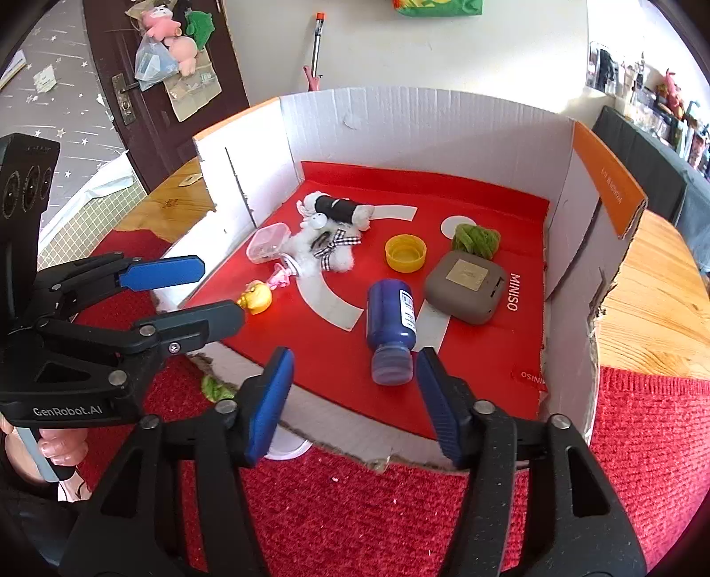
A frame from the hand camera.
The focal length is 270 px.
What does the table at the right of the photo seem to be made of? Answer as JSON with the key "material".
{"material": "wood"}
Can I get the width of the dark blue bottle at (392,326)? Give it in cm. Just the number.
2.7
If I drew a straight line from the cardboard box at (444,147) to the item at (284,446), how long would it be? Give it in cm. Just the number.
25.1
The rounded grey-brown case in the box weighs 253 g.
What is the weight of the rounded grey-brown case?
The rounded grey-brown case weighs 253 g.
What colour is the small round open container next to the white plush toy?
Yellow
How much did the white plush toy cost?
The photo doesn't show what the plush toy cost, so I can't tell.
